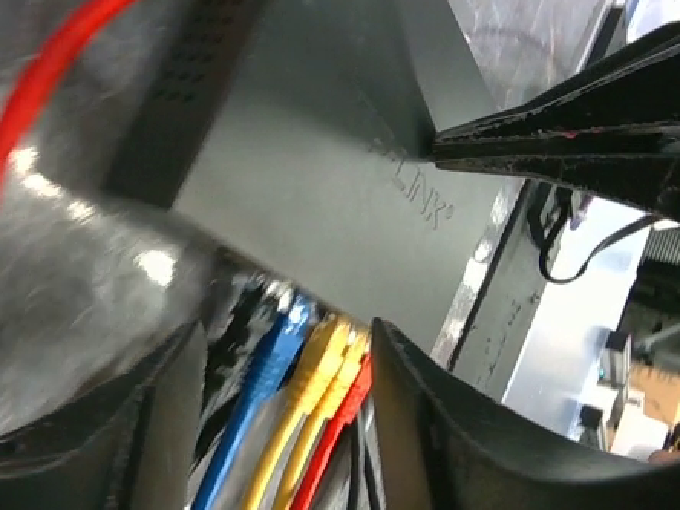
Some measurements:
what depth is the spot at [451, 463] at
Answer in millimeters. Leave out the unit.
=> 76
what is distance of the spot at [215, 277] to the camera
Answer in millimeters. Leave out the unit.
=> 176
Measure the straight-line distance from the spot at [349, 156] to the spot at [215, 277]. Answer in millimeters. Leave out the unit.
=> 53
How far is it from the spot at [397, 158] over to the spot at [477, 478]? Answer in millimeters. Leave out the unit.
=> 133
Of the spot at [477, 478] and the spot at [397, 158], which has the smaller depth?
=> spot at [477, 478]
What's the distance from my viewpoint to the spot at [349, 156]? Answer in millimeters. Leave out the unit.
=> 165
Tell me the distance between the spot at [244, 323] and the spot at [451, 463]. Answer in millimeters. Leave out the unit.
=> 103
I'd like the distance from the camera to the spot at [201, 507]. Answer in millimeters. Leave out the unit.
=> 178
